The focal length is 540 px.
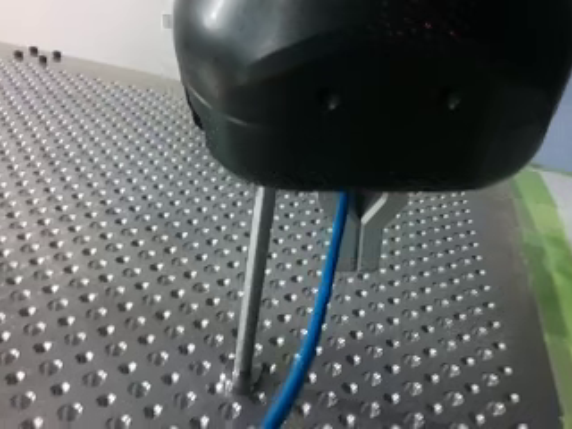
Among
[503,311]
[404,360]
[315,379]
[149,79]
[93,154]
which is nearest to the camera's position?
[315,379]

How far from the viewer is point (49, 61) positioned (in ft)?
2.15

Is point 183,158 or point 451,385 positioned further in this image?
point 183,158

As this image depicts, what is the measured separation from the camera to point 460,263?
37.4 centimetres

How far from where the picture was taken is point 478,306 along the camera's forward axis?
12.98 inches

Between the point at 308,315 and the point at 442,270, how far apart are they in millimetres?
117

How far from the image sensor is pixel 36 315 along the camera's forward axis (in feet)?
0.88

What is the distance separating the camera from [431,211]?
445mm

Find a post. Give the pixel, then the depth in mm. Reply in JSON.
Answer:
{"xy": [251, 288], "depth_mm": 223}

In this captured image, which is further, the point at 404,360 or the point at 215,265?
the point at 215,265

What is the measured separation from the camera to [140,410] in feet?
0.74

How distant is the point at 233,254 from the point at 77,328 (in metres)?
0.10

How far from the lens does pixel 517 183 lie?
538 millimetres

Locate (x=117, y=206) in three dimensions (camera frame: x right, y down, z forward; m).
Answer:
(-0.114, -0.005, 0.376)

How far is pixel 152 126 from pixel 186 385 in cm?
33.1

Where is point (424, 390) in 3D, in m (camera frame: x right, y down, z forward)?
(0.067, 0.085, 0.258)

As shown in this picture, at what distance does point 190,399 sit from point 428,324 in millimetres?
142

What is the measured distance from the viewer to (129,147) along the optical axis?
0.47 meters
